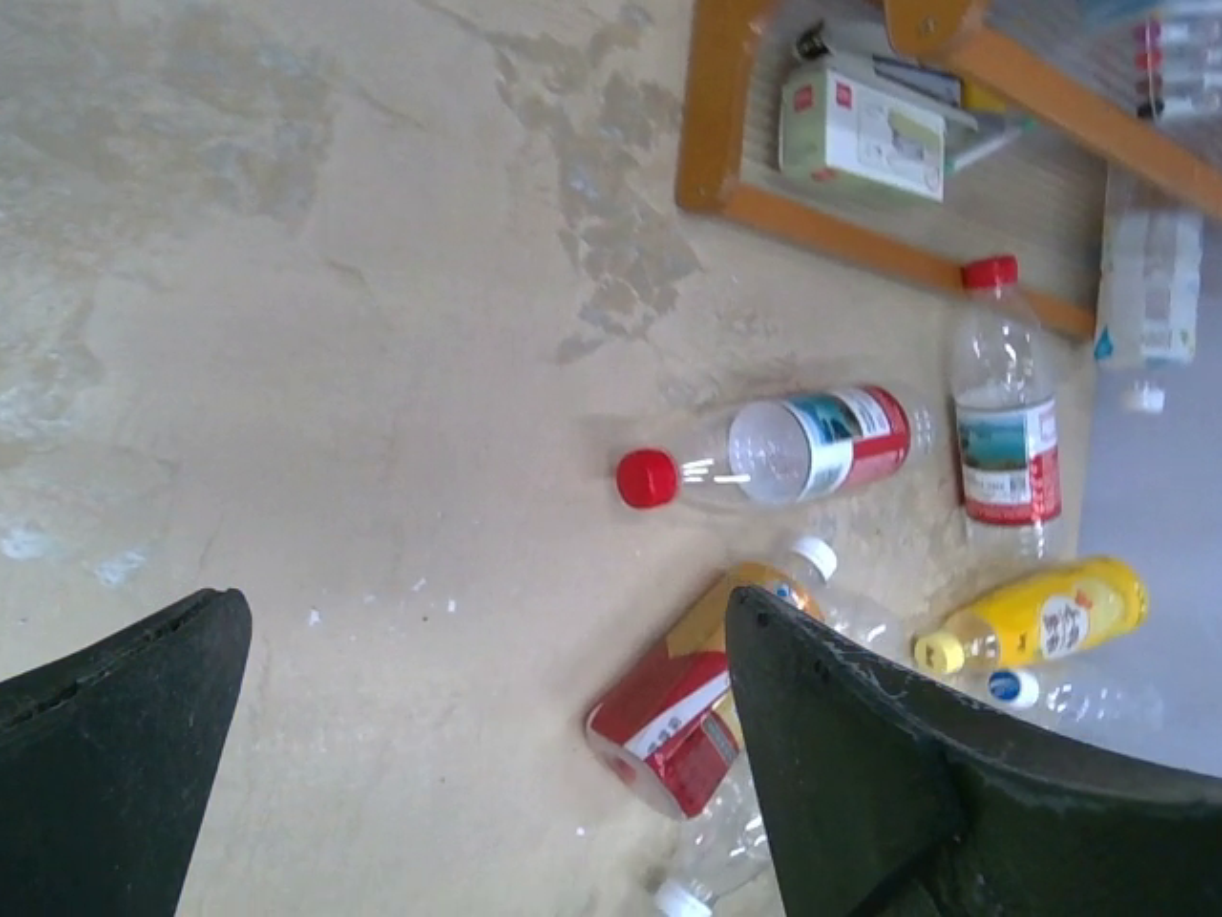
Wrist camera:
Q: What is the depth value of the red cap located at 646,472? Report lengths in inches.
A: About 16.9 in.
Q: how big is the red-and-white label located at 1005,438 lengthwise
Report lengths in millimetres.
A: Maybe 85 mm.
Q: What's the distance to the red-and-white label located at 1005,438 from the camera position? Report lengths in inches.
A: The red-and-white label located at 1005,438 sits about 22.7 in away.
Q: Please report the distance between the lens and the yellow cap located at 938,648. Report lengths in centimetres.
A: Roughly 59.6 cm from the viewpoint.
